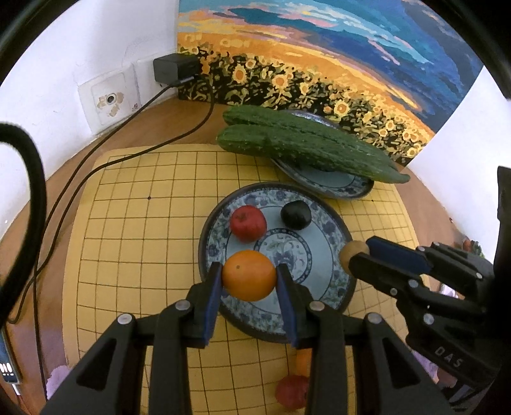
Prompt: Is the red round fruit at (248,222) small enough across to fit a 2 centimetres opening? Return a boolean.
Response: False

Prompt: Can you tell how far the blue-patterned ceramic plate is from the camera? Roughly is fine. Say it as you would aloud.
Response: Sixteen centimetres

Prompt: Which has the larger depth value, the round orange fruit at (249,275) or the yellow grid board?
Response: The yellow grid board

